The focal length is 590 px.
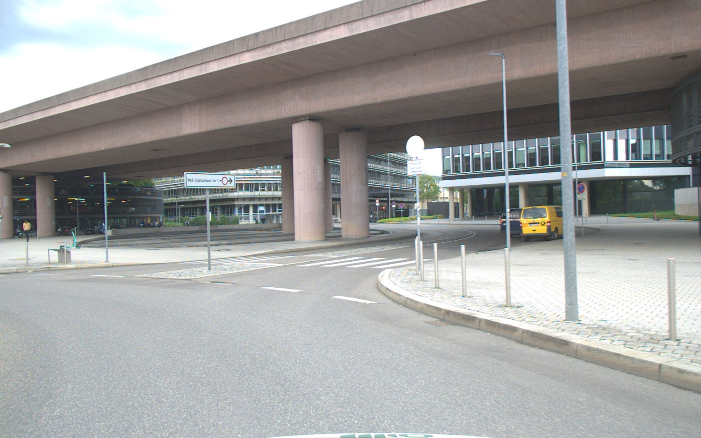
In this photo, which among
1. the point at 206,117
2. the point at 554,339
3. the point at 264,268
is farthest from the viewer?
the point at 206,117

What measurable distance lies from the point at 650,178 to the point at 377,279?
68652 mm

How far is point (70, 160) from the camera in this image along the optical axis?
194 ft

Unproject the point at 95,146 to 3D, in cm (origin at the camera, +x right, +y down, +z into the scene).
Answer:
(-2374, -596, 5370)

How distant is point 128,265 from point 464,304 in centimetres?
1927

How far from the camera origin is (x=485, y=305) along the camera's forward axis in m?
9.72

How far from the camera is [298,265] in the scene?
21.6m

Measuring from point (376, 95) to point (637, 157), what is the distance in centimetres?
4884

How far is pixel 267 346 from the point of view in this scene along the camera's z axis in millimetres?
7597

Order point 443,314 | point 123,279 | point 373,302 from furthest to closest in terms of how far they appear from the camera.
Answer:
point 123,279
point 373,302
point 443,314

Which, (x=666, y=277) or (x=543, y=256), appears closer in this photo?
(x=666, y=277)

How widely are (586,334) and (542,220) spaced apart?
89.5 ft

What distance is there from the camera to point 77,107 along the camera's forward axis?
48.5 meters

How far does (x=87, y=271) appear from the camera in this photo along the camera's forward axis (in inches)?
922

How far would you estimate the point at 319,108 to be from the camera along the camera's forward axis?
36.8 m

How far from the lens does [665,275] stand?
14176 mm

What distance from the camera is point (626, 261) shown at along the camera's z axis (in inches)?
728

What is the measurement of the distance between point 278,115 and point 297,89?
7.30 feet

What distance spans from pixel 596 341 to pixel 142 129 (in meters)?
47.6

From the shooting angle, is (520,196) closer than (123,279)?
No

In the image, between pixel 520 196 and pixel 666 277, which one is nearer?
pixel 666 277

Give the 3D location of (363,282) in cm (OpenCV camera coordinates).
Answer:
(20, 169, 1566)

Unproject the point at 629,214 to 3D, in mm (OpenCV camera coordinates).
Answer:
(29473, -112, 63464)
